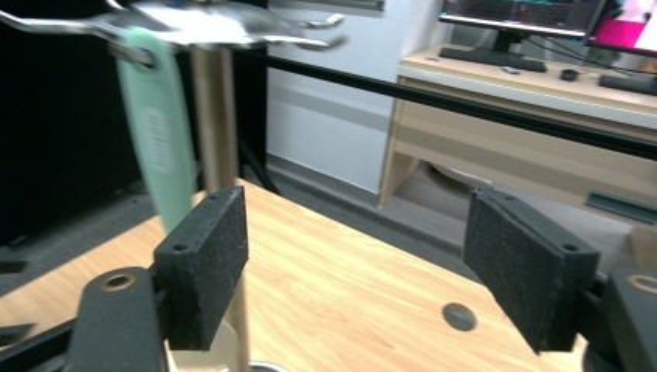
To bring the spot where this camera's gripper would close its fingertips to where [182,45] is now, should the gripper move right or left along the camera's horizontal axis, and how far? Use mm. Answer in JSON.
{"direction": "left", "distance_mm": 60}

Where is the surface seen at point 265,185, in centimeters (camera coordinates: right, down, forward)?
(-29.9, -0.7, 164.4)

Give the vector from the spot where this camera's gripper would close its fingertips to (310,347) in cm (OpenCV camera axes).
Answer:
(-3.0, 20.2, 32.4)

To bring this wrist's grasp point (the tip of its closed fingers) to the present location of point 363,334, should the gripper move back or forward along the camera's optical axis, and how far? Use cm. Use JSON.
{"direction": "forward", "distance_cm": 34.7}

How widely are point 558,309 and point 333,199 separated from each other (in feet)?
5.587

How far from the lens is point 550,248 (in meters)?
0.069

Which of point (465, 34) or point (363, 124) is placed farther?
point (465, 34)

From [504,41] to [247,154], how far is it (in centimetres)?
131.8

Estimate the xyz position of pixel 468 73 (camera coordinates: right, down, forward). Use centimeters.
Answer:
(53.6, -42.8, 126.5)

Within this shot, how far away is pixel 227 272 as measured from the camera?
8.6 cm

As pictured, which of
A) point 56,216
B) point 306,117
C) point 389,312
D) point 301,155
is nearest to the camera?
point 389,312

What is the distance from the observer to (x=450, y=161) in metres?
1.460

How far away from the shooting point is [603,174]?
1.184 meters

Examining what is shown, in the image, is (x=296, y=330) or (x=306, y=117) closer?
(x=296, y=330)

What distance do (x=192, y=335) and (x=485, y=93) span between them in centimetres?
136.5

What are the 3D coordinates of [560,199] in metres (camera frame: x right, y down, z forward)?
(0.904, 0.048, 1.294)

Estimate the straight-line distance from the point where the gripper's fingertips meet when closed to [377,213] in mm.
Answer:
1606

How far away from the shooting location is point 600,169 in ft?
3.881

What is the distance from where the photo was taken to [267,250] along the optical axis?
58.2cm

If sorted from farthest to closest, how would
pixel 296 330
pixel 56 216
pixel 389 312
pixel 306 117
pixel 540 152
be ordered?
pixel 306 117, pixel 56 216, pixel 540 152, pixel 389 312, pixel 296 330

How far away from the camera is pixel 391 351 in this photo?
17.33 inches

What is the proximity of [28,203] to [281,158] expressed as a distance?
1121 mm

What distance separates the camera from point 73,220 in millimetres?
1452

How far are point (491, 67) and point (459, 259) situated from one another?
815 millimetres

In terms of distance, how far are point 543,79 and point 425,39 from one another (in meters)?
0.537

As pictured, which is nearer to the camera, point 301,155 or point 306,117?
point 306,117

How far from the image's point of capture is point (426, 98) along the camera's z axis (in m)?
1.062
